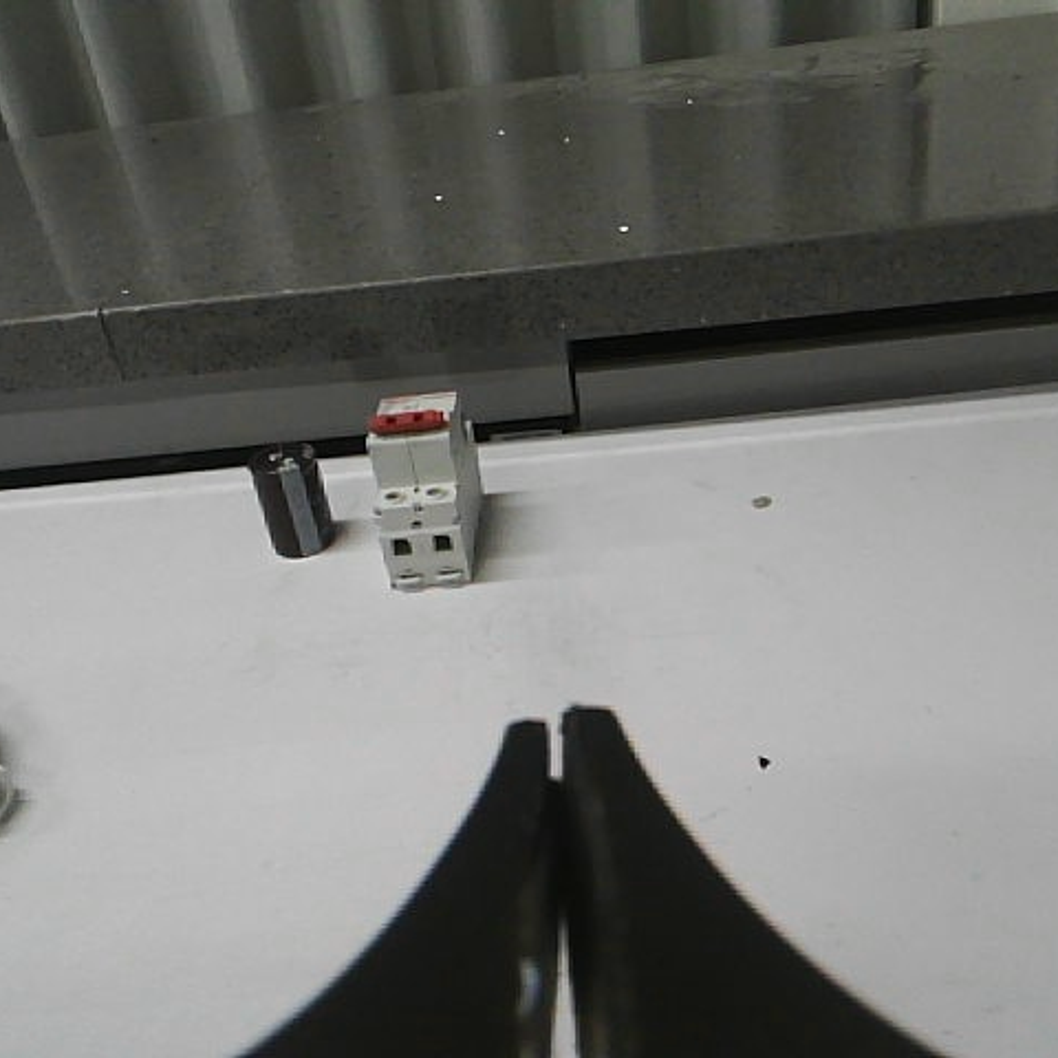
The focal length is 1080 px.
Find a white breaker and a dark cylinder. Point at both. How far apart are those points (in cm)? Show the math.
White breaker: at (422, 452), depth ≈ 45.4 cm
Dark cylinder: at (285, 468), depth ≈ 48.6 cm
Offset across the image ≈ 6.5 cm
Depth offset = 48.6 − 45.4 = 3.2 cm
Distance = √(offset across the image² + depth offset²) = √(6.5² + 3.2²) = 7.2 cm
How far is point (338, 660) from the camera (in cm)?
43.3
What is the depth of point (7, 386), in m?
0.57
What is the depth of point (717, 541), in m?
0.48
